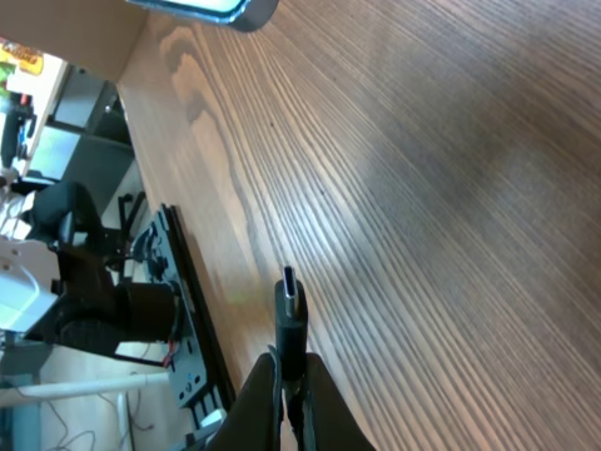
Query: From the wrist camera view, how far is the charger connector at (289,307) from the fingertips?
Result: The separation between the fingertips and the charger connector at (289,307) measures 0.017 metres.
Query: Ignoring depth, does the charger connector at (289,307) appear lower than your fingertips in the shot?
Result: No.
